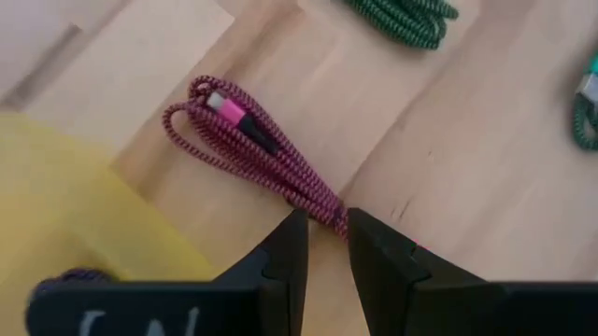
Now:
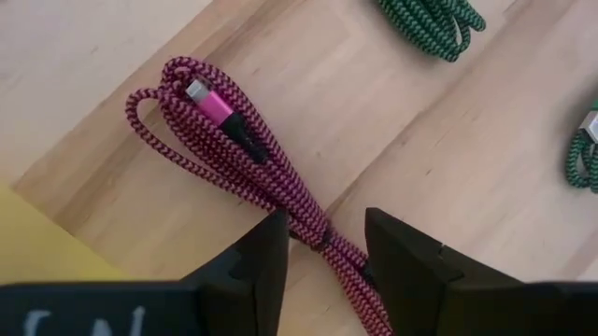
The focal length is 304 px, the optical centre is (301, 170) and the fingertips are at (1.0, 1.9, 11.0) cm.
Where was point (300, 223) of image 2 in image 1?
[314, 204]
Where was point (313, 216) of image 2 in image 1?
[324, 196]
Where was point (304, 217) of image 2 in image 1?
[317, 198]
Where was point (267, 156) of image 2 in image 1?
[278, 148]
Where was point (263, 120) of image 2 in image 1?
[272, 119]
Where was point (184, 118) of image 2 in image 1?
[208, 122]
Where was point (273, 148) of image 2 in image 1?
[282, 141]
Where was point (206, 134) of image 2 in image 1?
[226, 134]
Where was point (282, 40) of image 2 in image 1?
[282, 54]
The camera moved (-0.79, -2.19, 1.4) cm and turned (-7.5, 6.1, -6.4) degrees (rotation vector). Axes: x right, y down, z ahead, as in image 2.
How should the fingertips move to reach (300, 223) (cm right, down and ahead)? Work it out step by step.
Same point in image 1: (314, 204)
Lens distortion: small
Corrected for the turn = (314, 204) rotated by (7.5, -6.1, 6.4) degrees = (280, 164)
Parallax in y = 164 − 223 = -59 px
Pixels from centre = 164 − 170 = -6 px
Depth = (focal length × move down − pixels from centre × move ahead) / parallax = (304 × (-2.19) − (-6) × 1.4) / (-59) = (-665.76 − (-8.4)) / (-59) = -657.36 / (-59) = 11.1 cm
Right of the camera = (x − centre x) × depth / focal length = (300 − 301) × 11.1 / 304 = 0.0 cm
Down from the camera = (y − centre y) × depth / focal length = (223 − 170) × 11.1 / 304 = 1.9 cm
Offset = (right, down, depth) − fingertips = (0.0, 1.9, 11.1) − (1.0, 1.9, 11.0) = (-1.0, 0.0, 0.1) cm
Between the fingers? yes
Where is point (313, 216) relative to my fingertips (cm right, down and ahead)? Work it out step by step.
Same point in image 1: (324, 196)
Lens distortion: small
Corrected for the turn = (324, 196) rotated by (7.5, -6.1, 6.4) degrees = (291, 157)
Parallax in y = 157 − 216 = -59 px
Pixels from centre = 157 − 170 = -13 px
Depth = (focal length × move down − pixels from centre × move ahead) / parallax = (304 × (-2.19) − (-13) × 1.4) / (-59) = (-665.76 − (-18.2)) / (-59) = -647.56 / (-59) = 11.0 cm
Right of the camera = (x − centre x) × depth / focal length = (313 − 301) × 11.0 / 304 = 0.4 cm
Down from the camera = (y − centre y) × depth / focal length = (216 − 170) × 11.0 / 304 = 1.7 cm
Offset = (right, down, depth) − fingertips = (0.4, 1.7, 11.0) − (1.0, 1.9, 11.0) = (-0.6, -0.2, 0.0) cm
Between the fingers? yes
